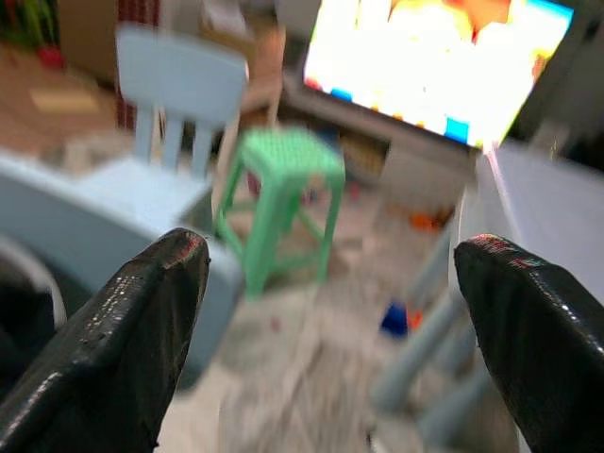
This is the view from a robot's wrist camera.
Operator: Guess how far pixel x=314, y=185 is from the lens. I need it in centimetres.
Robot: around 98.7 centimeters
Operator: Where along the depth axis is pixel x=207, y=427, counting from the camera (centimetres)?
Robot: around 77.6 centimeters
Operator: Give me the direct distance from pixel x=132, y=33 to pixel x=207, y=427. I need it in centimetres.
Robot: around 92.0 centimeters
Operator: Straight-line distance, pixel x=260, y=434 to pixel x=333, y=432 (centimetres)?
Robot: around 16.1 centimeters
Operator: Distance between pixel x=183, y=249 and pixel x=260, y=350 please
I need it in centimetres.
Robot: around 90.5 centimeters
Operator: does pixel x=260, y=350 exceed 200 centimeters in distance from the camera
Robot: no
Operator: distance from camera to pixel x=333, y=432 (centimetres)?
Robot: around 82.8 centimeters
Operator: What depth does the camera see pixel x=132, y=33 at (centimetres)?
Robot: around 90.3 centimeters
